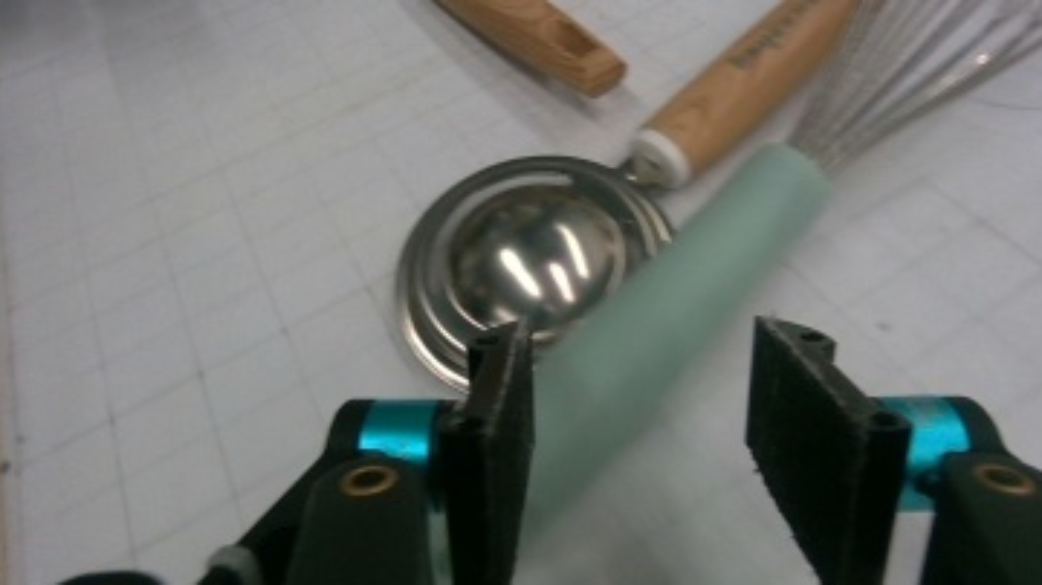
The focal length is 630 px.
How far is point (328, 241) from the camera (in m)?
0.184
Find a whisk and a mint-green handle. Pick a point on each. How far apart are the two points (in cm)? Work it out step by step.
Whisk: at (684, 285), depth: about 13.9 cm
Mint-green handle: at (612, 369), depth: about 13.1 cm
Difference in the image plane: about 2.4 cm
Depth difference = 13.9 - 13.1 = 0.8 cm
Straight-line distance = sqrt(difference in the image plane^2 + depth difference^2) = sqrt(2.4^2 + 0.8^2) = 2.5 cm
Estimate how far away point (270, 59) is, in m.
0.241
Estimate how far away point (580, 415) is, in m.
0.123
